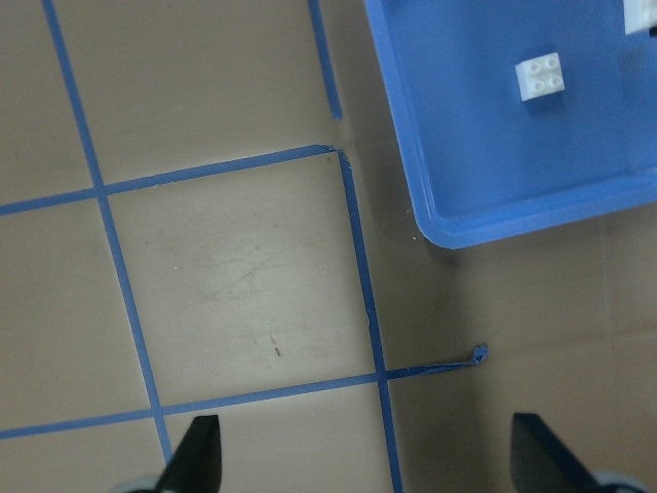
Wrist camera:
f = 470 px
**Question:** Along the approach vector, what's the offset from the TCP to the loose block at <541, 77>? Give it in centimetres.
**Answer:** 29.4cm

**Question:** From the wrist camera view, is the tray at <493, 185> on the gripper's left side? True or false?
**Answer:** false

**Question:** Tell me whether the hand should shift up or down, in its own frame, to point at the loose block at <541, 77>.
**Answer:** up

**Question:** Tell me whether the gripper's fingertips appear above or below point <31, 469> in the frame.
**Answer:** above

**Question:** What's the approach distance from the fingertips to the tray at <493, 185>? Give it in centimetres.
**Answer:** 31.3cm

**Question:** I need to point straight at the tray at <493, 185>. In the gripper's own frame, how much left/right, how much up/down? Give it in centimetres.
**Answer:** right 14.5cm and up 8.6cm

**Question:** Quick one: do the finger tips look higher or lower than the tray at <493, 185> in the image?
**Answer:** lower

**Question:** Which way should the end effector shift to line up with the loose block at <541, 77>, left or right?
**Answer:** right

